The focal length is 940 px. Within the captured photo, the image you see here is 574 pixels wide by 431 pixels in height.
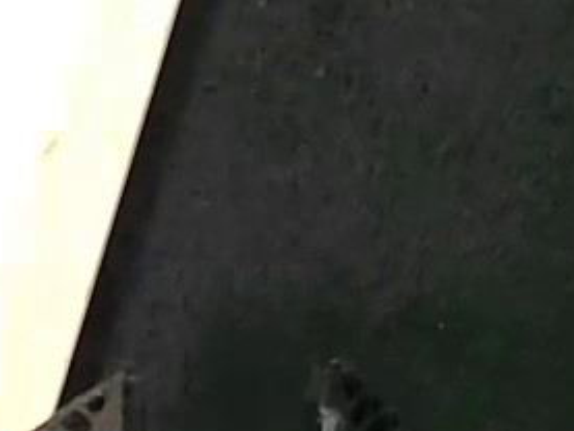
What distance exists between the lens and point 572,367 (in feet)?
0.496

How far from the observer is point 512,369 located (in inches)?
5.90

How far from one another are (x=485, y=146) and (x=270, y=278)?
0.126 feet

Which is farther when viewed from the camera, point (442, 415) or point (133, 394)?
point (442, 415)

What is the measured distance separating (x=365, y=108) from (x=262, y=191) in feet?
0.065

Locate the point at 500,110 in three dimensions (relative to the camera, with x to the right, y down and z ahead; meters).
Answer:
(0.032, -0.016, 0.147)

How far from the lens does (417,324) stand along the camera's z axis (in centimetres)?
14.7

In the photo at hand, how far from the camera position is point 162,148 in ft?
0.460

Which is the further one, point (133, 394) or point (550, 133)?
point (550, 133)

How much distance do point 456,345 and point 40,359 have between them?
0.210 feet

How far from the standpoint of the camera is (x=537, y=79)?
14.7 centimetres

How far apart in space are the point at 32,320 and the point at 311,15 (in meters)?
0.061

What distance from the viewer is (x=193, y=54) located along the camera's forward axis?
0.459ft

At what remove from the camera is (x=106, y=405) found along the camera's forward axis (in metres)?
0.119

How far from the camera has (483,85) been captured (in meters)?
0.146

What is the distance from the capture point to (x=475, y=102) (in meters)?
0.146

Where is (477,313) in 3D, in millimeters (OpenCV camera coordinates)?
(30, 15, 148)

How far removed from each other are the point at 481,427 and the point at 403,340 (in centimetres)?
1.9

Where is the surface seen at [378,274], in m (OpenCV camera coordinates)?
(0.014, 0.009, 0.146)

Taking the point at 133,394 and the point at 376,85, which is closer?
the point at 133,394

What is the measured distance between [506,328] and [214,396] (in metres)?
0.047
